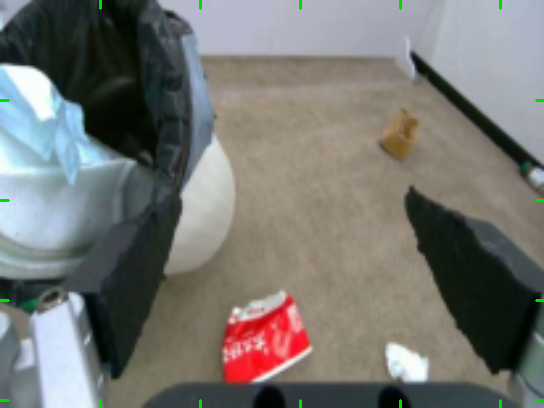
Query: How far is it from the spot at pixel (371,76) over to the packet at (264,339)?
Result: 112.7 centimeters.
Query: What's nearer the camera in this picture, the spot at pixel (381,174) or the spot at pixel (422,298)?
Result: The spot at pixel (422,298).
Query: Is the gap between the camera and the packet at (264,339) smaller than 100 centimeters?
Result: Yes.
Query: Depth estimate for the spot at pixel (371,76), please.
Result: 128.5 centimeters.
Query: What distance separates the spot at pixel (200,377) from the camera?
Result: 44.7 centimeters.
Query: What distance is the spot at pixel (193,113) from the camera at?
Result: 27.4 centimeters.
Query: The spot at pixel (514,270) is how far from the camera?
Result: 7.4 centimeters.
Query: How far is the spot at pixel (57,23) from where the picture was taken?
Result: 30.9 centimeters.
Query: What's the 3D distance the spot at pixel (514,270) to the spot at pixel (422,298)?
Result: 66.3 centimeters.
